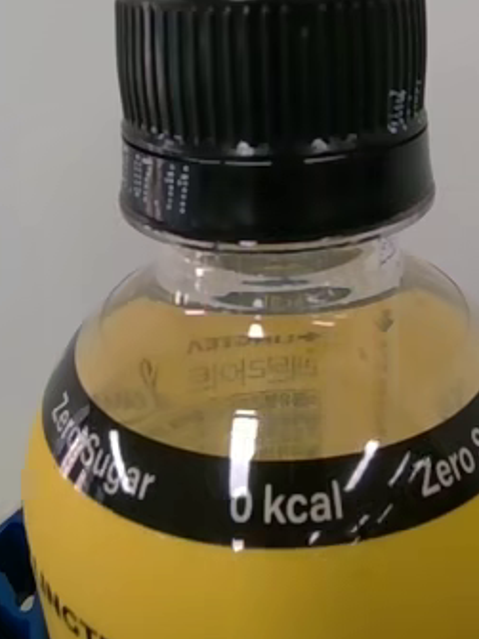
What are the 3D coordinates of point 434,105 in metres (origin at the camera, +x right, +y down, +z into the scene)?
(0.075, -0.083, 0.280)

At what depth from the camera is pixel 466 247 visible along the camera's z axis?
0.311 meters

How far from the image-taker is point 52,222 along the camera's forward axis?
0.387 meters

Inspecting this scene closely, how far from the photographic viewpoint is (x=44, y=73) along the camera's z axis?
13.34 inches

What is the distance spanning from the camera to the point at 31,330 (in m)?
0.437

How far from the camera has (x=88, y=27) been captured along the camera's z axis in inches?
12.51

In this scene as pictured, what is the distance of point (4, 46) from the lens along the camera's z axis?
33.6 centimetres

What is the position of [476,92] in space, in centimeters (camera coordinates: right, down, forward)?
(8.9, -8.6, 27.1)

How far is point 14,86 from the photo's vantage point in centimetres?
34.8

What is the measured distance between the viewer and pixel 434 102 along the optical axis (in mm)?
279

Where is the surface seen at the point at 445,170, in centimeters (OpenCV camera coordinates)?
(8.3, -6.0, 29.4)

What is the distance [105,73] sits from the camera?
33.0cm
